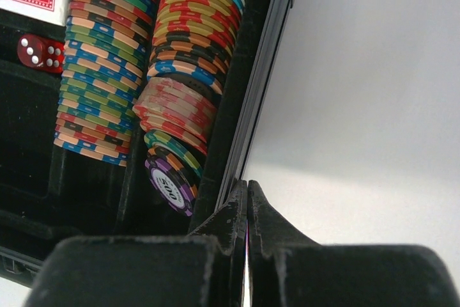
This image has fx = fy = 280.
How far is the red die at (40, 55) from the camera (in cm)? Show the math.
Actual span ≈ 1.8 cm
Opposite edges: (37, 69), (44, 38)
Span in pixels = √((44 − 37)² + (69 − 38)²) = 32 px
Distance = focal length × actual span / span in pixels = 280 × 1.8 / 32 = 15.8 cm
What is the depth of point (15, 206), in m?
0.163
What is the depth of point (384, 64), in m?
0.149
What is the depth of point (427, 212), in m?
0.161
